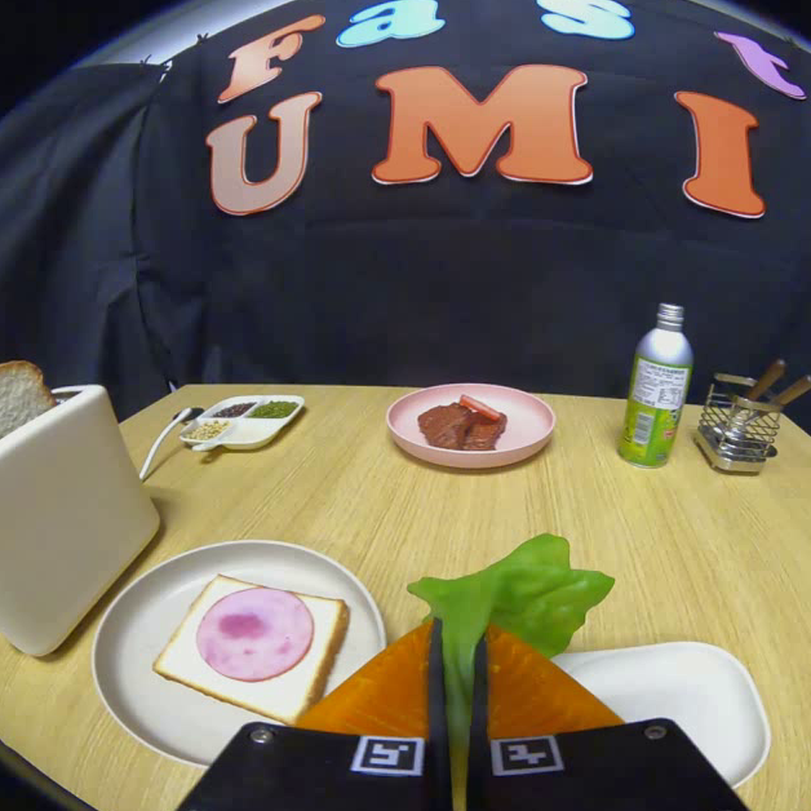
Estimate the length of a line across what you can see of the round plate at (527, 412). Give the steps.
Physical size ≈ 21.2 cm
Edge pixels: (389, 426), (553, 426)
Apparent size = 553 - 389 = 164 px
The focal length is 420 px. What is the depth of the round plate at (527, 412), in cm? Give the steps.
Depth = focal length · physical size / apparent size = 420 · 21.2 / 164 = 54.3 cm
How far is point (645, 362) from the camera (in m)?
0.414
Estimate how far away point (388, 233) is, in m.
0.658
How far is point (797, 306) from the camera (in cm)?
54.7
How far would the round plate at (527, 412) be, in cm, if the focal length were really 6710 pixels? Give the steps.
Depth = focal length · physical size / apparent size = 6710 · 21.2 / 164 = 867.4 cm
